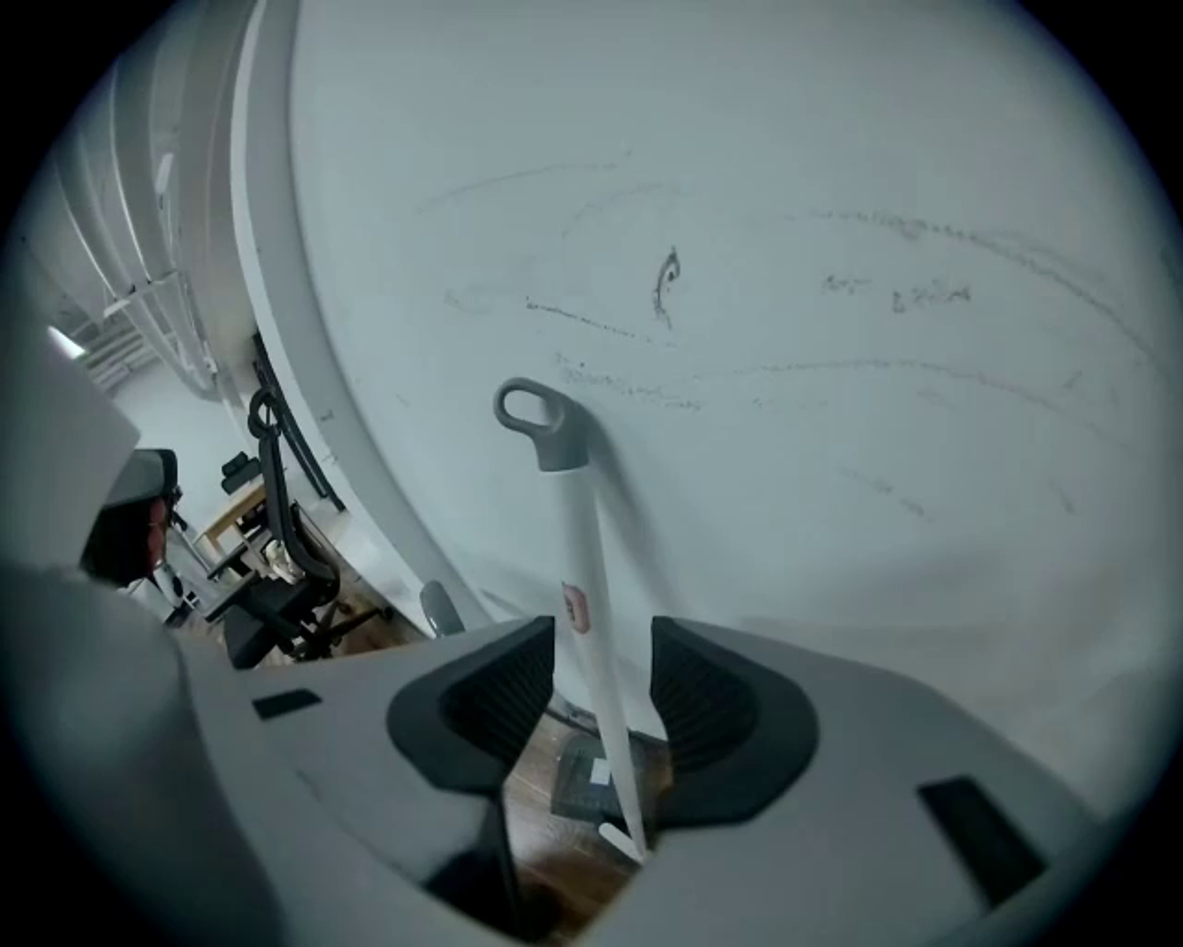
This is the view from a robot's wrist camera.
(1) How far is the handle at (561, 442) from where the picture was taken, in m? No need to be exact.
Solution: Roughly 0.12 metres from the viewpoint.
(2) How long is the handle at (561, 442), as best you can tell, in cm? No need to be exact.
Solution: Somewhere around 5 centimetres.
